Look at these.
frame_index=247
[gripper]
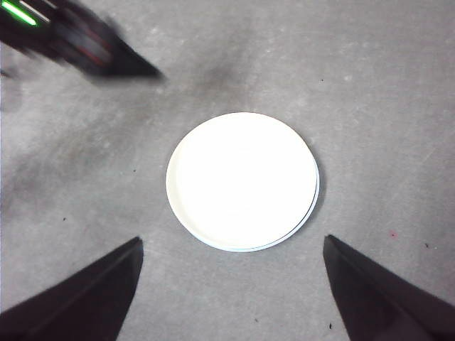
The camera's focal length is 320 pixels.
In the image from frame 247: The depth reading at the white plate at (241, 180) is 460 mm.
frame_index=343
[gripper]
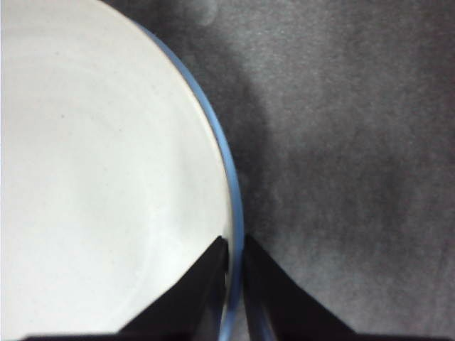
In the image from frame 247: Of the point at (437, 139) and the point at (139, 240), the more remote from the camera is the point at (437, 139).
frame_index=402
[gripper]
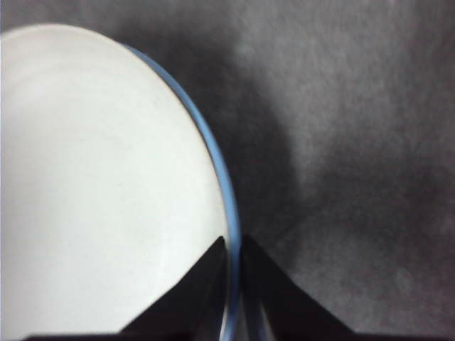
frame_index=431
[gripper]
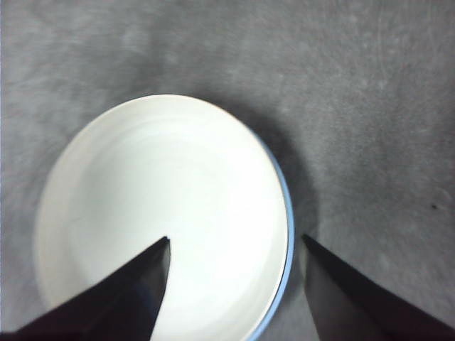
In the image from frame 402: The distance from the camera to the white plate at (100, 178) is 169 mm.
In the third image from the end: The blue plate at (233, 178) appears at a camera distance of 120 mm.
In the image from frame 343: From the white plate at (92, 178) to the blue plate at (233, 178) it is 82 mm.
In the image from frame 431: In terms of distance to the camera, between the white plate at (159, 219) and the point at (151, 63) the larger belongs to the point at (151, 63).
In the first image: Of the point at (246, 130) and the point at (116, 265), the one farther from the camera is the point at (246, 130).
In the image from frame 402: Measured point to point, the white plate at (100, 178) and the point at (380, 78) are 143 mm apart.
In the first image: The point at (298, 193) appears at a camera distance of 433 mm.
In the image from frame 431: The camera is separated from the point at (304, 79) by 248 mm.
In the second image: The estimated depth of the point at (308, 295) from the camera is 80 mm.
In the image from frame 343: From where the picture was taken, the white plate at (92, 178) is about 161 mm away.
